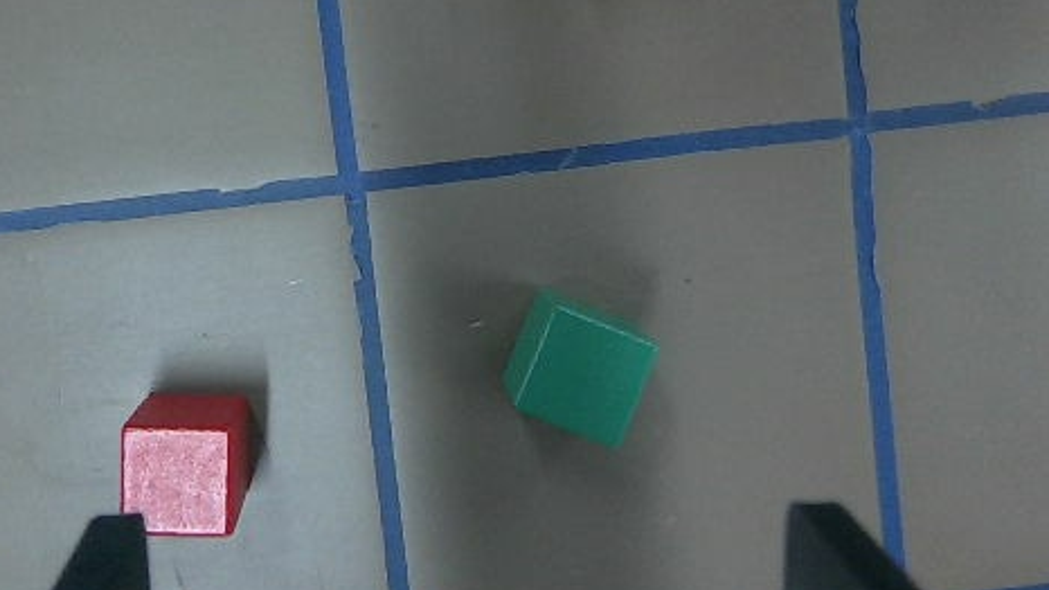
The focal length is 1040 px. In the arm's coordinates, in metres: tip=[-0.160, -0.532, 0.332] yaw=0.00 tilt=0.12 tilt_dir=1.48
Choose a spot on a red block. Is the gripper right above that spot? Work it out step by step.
Red block: at (187, 451)
Going straight down, the gripper lands at: (403, 280)
Offset right in the image ≈ -0.095 m
Offset up in the image ≈ -0.066 m
Image right, in the arm's axes = (cos(yaw), sin(yaw)) = (cos(0.00), sin(0.00)) = (1.000, 0.000)
Image up, in the arm's axes = (-sin(yaw), cos(yaw)) = (0.000, 1.000)
Move = offset right × image right + offset up × image up = -0.095 × (1.000, 0.000) + (-0.066) × (0.000, 1.000) = (-0.095, -0.066) m
Target = tip + move = (-0.160, -0.532) + (-0.095, -0.066) = (-0.255, -0.598) m
Distance to move = √((-0.095)² + (-0.066)²) = 0.116 m
Lined up (within 0.02 m)? 0.116 ≥ 0.02, so no
